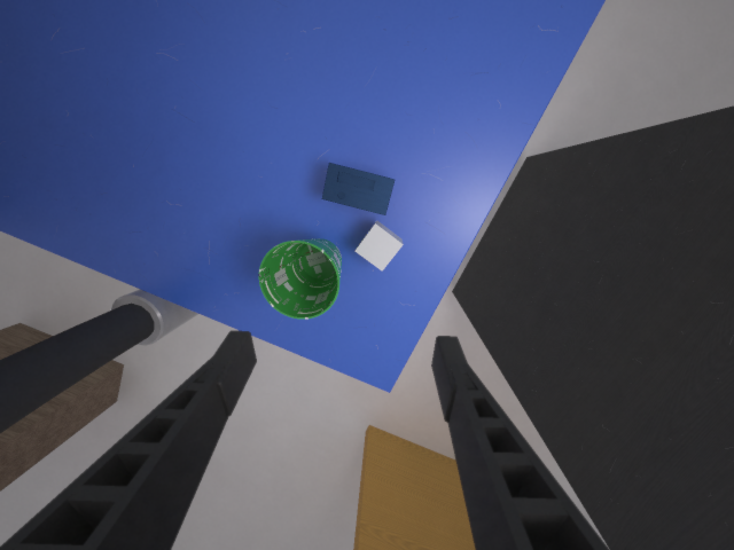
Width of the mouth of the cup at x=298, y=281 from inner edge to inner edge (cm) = 9.0
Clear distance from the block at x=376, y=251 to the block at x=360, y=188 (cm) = 1.3
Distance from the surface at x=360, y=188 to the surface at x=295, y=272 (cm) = 15.1
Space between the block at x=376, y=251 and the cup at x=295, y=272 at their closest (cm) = 2.3
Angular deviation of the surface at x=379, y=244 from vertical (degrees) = 90
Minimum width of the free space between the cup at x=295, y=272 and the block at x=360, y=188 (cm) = 5.2
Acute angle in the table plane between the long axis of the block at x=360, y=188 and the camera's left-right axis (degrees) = 14
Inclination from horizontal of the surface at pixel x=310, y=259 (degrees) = 0
